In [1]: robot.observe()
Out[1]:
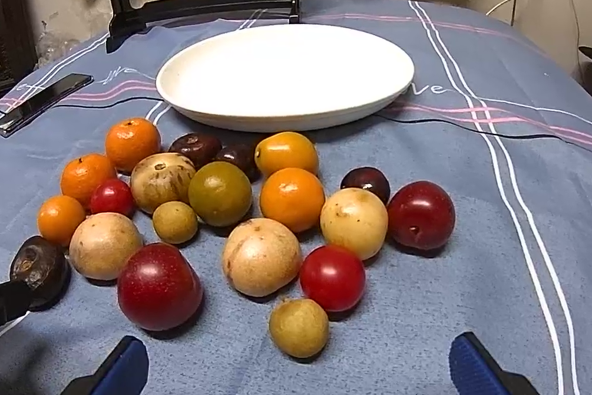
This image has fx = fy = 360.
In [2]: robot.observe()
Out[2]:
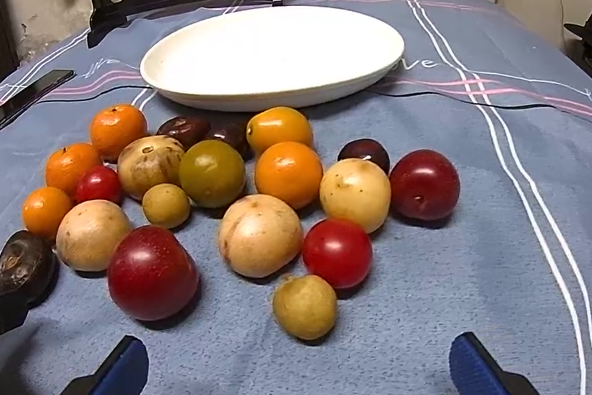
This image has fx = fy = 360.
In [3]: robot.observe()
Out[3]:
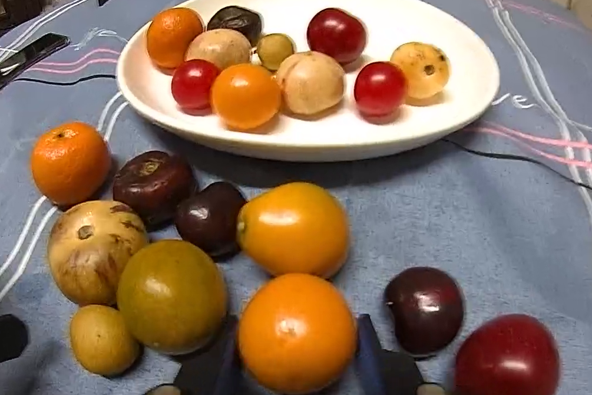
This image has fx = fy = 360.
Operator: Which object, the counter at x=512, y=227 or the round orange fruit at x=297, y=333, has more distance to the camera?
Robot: counter
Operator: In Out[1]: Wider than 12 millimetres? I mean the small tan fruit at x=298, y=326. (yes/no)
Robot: yes
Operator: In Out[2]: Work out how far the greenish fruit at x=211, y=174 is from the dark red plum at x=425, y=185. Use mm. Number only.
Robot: 110
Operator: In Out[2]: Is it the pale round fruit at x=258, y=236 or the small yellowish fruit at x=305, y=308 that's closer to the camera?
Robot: small yellowish fruit
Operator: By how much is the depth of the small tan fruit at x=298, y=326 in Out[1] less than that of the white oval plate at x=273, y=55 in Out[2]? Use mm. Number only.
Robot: 202
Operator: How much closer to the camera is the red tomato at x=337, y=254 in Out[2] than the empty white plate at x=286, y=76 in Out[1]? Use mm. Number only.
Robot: 210
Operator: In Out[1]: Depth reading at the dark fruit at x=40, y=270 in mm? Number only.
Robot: 173
